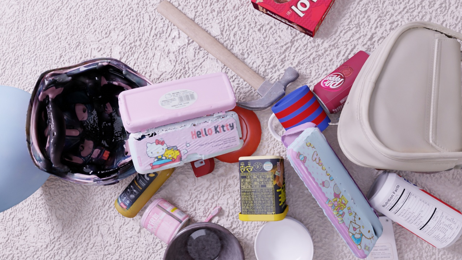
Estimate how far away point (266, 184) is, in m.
0.54
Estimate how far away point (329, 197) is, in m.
0.48
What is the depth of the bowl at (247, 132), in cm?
64.5
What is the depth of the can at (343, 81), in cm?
58.2
